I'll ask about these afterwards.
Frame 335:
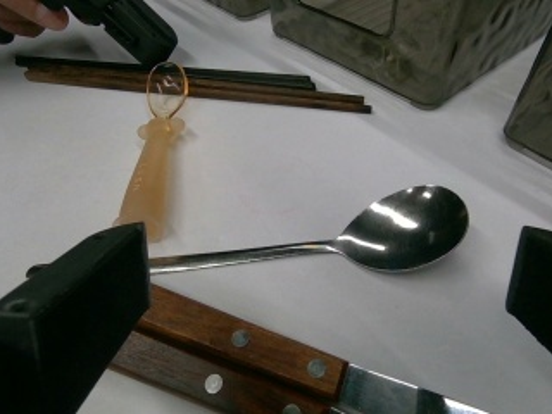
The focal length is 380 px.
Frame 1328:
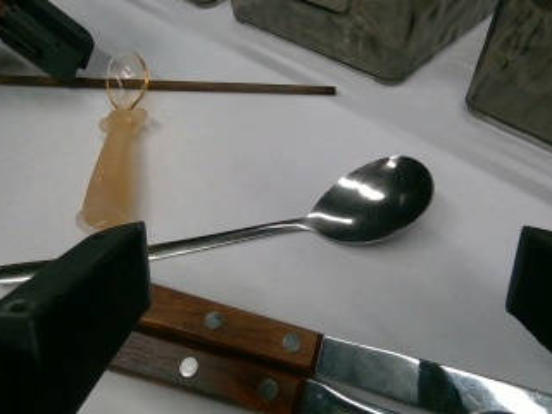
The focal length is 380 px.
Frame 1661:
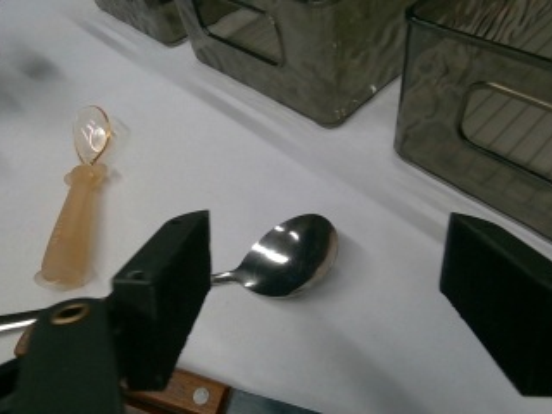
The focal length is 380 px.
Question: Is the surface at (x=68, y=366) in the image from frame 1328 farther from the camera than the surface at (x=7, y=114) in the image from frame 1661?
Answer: no

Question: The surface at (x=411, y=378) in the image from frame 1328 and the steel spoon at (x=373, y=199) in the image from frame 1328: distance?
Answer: about 6.3cm

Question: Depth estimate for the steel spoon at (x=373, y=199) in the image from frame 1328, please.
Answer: about 14.2cm

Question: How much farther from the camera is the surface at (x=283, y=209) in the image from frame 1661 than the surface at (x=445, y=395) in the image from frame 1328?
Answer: 8.7cm

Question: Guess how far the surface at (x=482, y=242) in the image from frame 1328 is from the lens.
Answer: about 14.3cm

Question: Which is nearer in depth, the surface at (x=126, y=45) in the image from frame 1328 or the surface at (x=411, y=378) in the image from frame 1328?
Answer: the surface at (x=411, y=378) in the image from frame 1328

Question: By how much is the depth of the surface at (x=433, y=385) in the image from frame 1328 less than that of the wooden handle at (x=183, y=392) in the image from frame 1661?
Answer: 3.0cm

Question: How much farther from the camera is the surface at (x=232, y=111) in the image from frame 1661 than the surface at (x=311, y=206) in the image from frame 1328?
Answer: 8.8cm

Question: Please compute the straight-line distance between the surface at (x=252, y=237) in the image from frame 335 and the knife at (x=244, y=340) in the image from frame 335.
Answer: about 5.2cm

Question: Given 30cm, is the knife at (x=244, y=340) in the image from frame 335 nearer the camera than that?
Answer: yes

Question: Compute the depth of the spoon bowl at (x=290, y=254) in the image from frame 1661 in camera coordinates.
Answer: about 16.0cm

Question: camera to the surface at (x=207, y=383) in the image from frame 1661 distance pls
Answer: about 14.3cm

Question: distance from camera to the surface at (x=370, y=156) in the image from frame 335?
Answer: about 19.1cm

